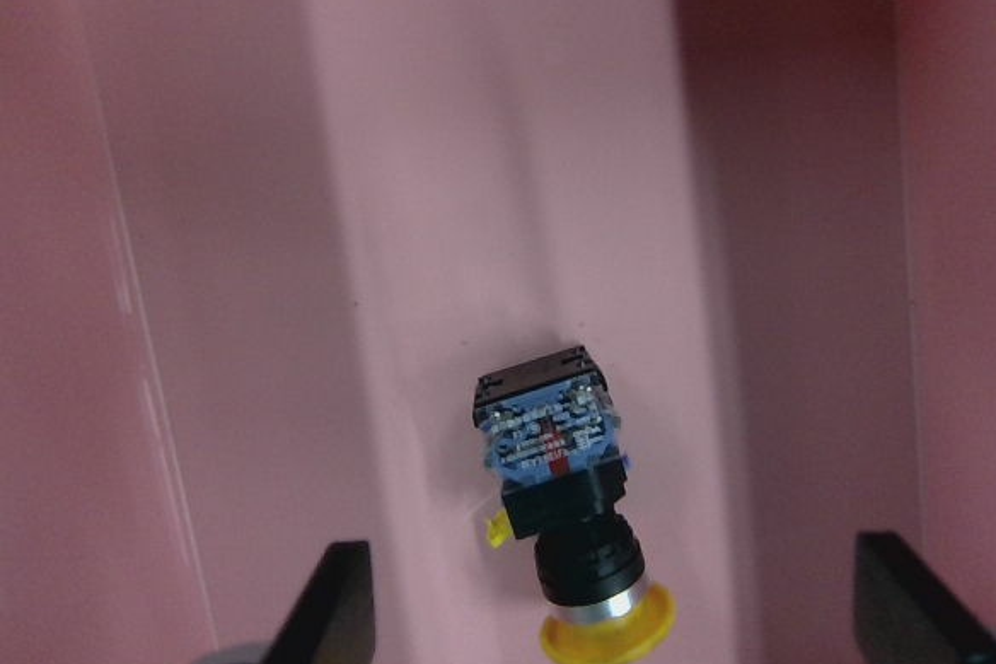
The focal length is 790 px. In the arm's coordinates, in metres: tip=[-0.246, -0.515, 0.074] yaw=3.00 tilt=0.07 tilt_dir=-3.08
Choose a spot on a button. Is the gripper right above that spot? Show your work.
Button: pixel (563, 514)
Where the gripper would land: (585, 478)
Offset right in the picture ≈ -0.006 m
Offset up in the picture ≈ -0.010 m
Picture right, in the arm's axes = (cos(yaw), sin(yaw)) = (cos(3.00), sin(3.00)) = (-0.990, 0.141)
Picture up, in the arm's axes = (-sin(yaw), cos(yaw)) = (-0.141, -0.990)
Move = offset right × picture right + offset up × picture up = -0.006 × (-0.990, 0.141) + (-0.010) × (-0.141, -0.990) = (0.007, 0.009) m
Target = tip + move = (-0.246, -0.515) + (0.007, 0.009) = (-0.239, -0.506) m
Length of the move = √(0.007² + 0.009²) = 0.011 m
Lined up (within 0.02 m)? 0.011 < 0.02, so yes
